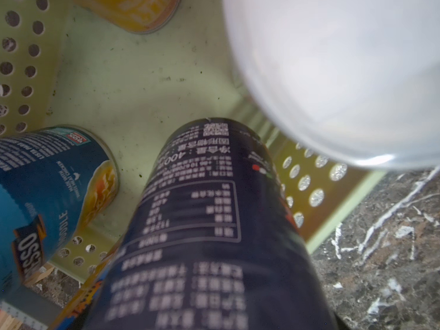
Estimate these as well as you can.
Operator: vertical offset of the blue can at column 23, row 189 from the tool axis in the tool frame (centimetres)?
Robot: 2.9cm up
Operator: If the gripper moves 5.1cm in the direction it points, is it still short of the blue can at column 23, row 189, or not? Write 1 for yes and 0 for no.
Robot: 0
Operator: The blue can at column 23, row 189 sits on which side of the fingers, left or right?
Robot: Left
